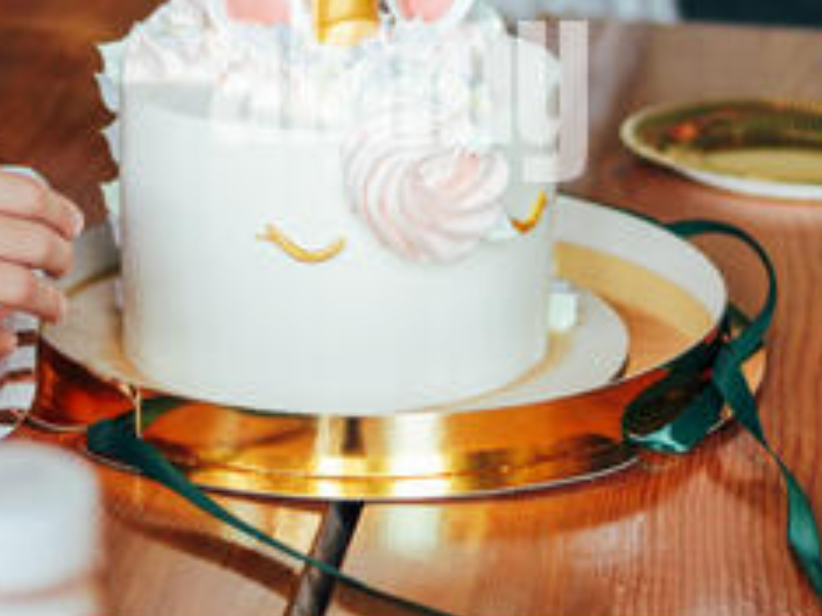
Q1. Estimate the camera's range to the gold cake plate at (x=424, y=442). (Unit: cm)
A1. ~99.0 cm

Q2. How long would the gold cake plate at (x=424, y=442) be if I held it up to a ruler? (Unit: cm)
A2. ~29.0 cm

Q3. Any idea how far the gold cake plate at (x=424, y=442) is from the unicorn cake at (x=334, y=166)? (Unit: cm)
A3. ~11.5 cm

